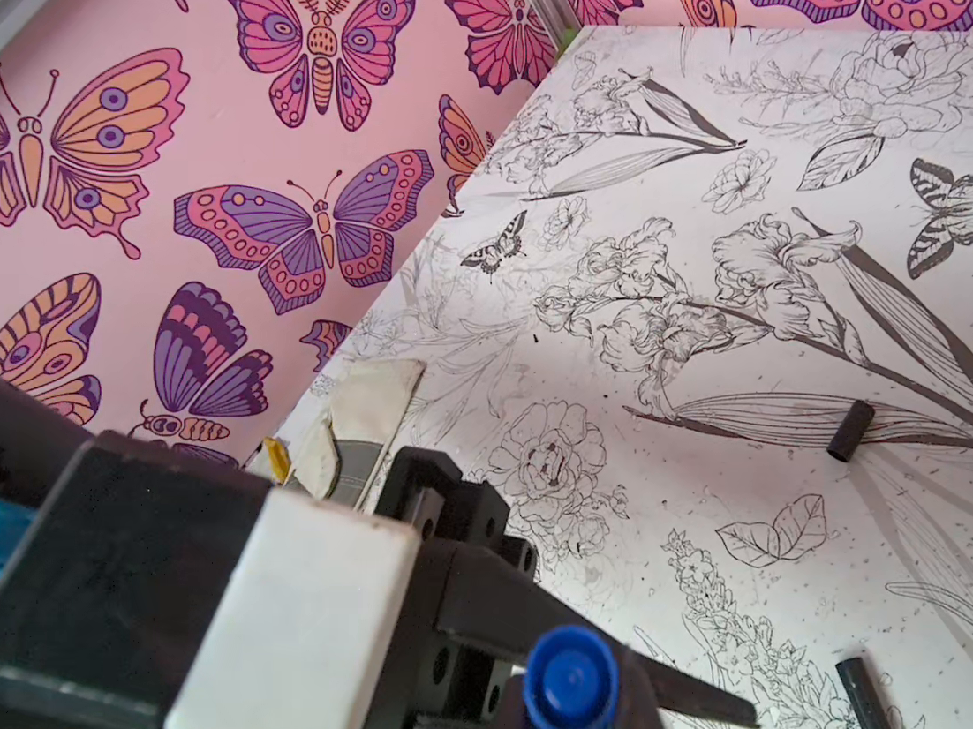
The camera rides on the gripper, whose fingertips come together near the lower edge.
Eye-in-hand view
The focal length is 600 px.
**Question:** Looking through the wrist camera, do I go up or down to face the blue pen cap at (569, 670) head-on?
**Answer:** up

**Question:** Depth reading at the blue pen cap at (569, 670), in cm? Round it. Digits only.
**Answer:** 8

